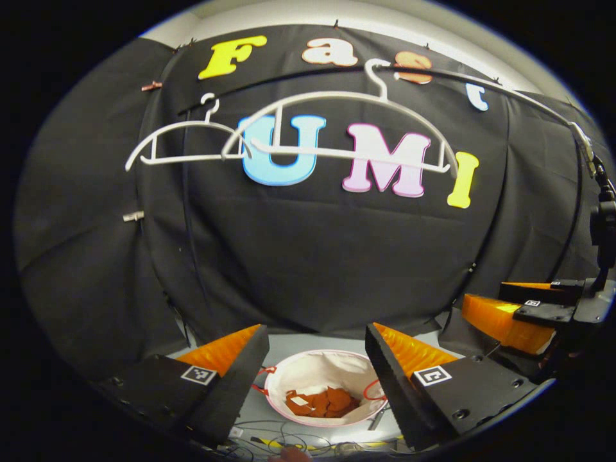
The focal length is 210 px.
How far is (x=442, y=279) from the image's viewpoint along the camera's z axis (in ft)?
3.06

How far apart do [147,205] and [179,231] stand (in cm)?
22.2

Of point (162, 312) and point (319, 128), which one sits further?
point (162, 312)

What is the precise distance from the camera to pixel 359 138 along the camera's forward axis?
26.41 inches

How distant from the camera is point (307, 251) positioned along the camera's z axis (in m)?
0.82

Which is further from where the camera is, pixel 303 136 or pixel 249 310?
pixel 249 310

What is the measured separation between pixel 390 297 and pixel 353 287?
9.25 inches

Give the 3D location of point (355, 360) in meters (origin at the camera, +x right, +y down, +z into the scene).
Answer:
(0.126, 0.410, 0.452)

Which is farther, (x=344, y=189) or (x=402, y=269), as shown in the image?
(x=402, y=269)

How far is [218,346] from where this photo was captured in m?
0.10

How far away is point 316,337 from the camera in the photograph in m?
1.00

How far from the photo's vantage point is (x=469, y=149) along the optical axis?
618mm

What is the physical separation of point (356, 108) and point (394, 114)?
15.3 centimetres

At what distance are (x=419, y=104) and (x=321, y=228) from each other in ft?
2.37

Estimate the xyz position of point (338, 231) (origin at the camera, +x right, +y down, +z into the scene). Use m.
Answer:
(0.118, 0.004, 0.789)

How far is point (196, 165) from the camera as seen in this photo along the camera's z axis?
2.207 feet

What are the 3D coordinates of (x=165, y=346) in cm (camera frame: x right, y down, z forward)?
(-84.5, 75.1, 78.3)

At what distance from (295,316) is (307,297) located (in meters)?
0.17

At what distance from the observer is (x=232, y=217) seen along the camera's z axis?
0.78 m

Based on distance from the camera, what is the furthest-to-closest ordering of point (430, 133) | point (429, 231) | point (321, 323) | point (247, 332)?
1. point (321, 323)
2. point (429, 231)
3. point (430, 133)
4. point (247, 332)

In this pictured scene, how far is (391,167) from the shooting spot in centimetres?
69.0

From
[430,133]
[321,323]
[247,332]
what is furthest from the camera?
[321,323]

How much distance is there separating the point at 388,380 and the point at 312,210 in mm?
712
